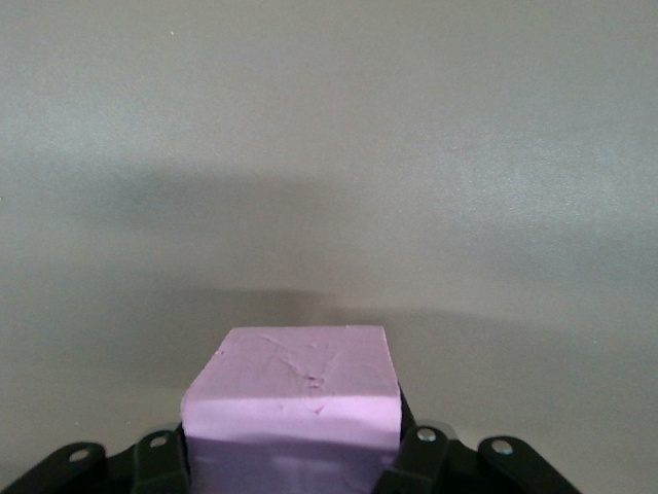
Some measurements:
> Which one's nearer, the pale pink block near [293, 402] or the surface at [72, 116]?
pale pink block near [293, 402]
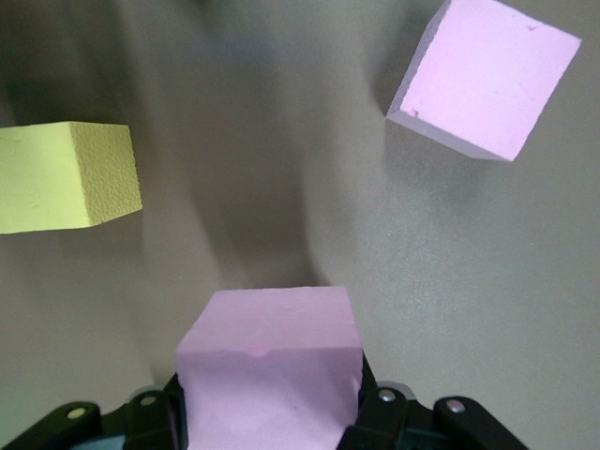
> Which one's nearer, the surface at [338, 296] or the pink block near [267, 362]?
pink block near [267, 362]
